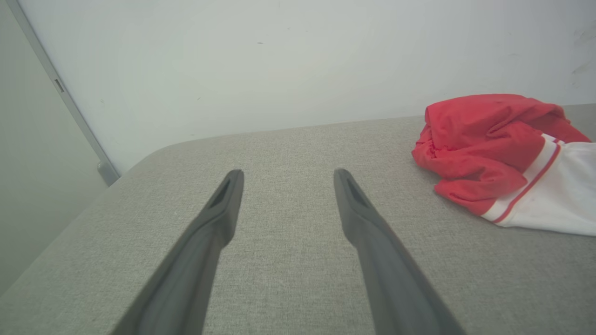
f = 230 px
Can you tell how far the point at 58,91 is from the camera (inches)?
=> Approximately 25.3 in.
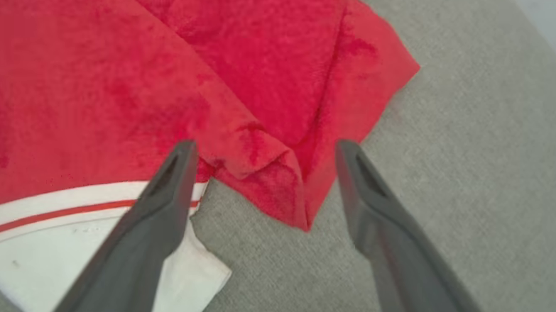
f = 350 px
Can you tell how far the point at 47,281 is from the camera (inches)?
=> Approximately 6.9 in.
